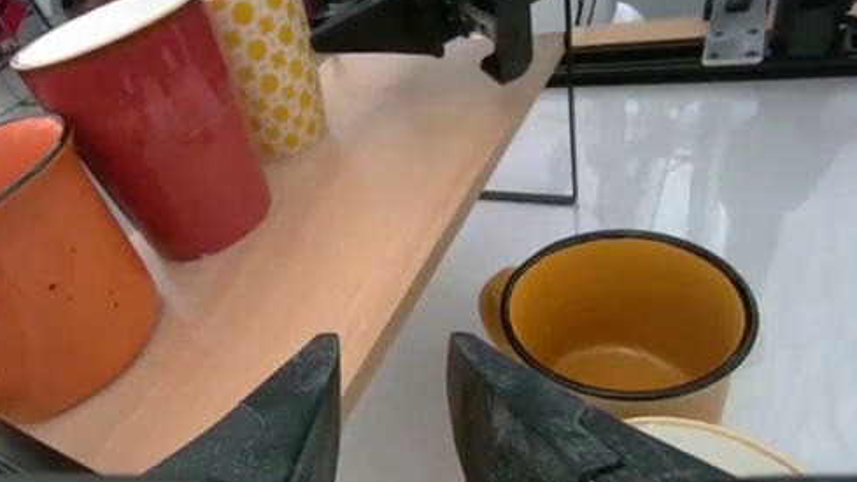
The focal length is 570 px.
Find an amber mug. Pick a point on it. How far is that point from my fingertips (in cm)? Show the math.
Where the fingertips would meet: pixel (400, 367), depth ~ 11.0 cm
Amber mug: pixel (621, 312), depth ~ 32.9 cm
Ahead = object depth - fingertip depth = 32.9 - 11.0 = 21.9 cm
Right of the fingertips ~ 14.9 cm
Down from the fingertips ~ 0.7 cm
Distance = sqrt(ahead**2 + right**2 + down**2) = sqrt(21.9**2 + 14.9**2 + 0.7**2) = 26.5 cm
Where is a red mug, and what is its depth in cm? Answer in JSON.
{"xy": [123, 70], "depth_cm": 24.1}
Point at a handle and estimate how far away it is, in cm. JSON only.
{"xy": [486, 307], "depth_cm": 34.1}
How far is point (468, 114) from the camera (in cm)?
35.5
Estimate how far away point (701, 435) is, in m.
0.19
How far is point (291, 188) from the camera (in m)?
0.34
